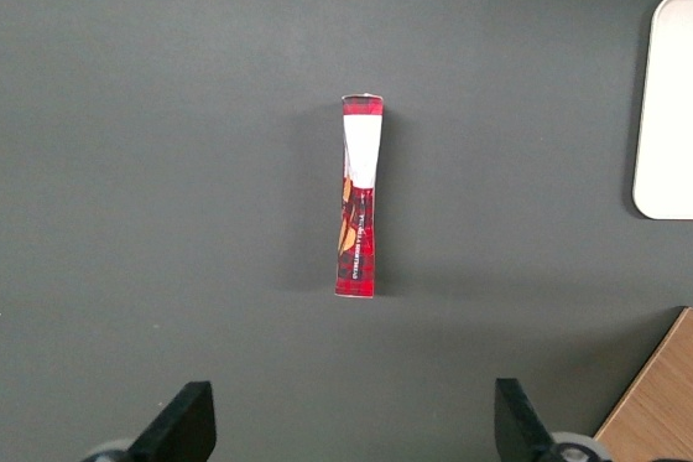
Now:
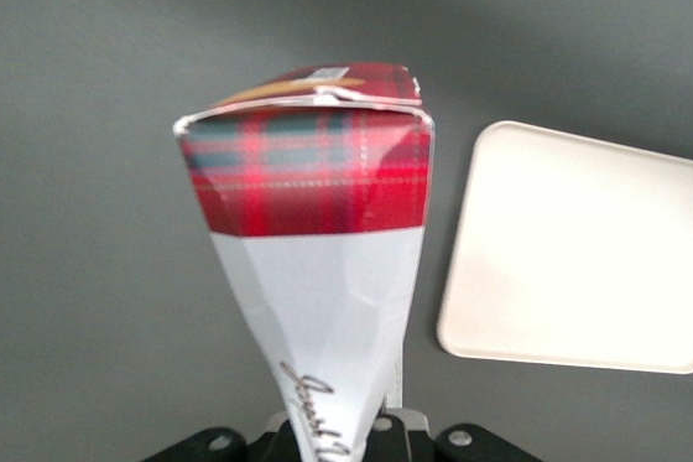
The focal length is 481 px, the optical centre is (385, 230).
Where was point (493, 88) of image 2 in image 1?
out of view
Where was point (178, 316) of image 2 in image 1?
[411, 205]
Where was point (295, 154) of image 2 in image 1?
out of view
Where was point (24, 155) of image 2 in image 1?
[291, 89]
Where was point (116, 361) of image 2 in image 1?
hidden
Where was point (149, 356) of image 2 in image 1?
[391, 240]
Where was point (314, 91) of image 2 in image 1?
moved
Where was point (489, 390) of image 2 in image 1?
[687, 253]
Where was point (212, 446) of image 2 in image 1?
on the gripper
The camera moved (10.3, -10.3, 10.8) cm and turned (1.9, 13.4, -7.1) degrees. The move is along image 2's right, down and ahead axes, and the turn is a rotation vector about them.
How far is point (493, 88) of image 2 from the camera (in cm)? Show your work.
Match in image 1: out of view, so can't triangulate
Depth by eye ~ 51.2 cm
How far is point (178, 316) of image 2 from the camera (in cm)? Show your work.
Match in image 1: (411, 205)
Lens distortion: small
Corrected for the turn = (411, 205) rotated by (-1.9, -13.4, 7.1) degrees = (300, 217)
Shift in x = 300 - 178 = 122 px
Pixels from centre = 300 - 385 = -85 px
Depth = (focal length * move right - pixels from centre * move ahead) / shift = (481 * 10.3 - (-85) * 10.8) / 122 = (4954.3 - (-918)) / 122 = 5872.3 / 122 = 48.1 cm
